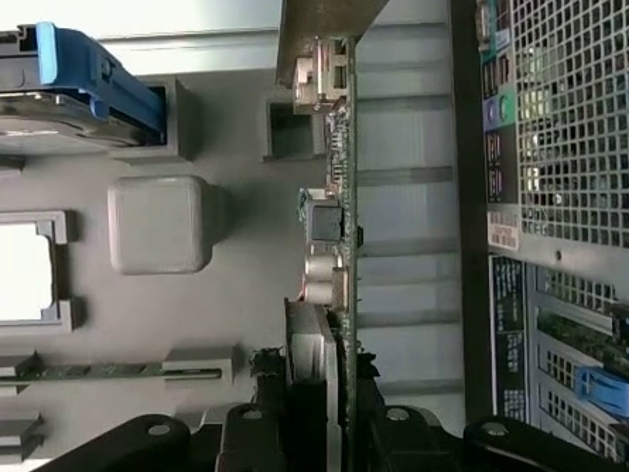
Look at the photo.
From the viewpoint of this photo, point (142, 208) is 16.0 centimetres away.
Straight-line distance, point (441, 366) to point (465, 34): 17.9 centimetres.
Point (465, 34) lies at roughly 28.7 centimetres from the camera.
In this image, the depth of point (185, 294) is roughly 30.2 centimetres.
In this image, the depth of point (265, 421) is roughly 10.7 centimetres.
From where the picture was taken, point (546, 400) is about 28.6 centimetres away.
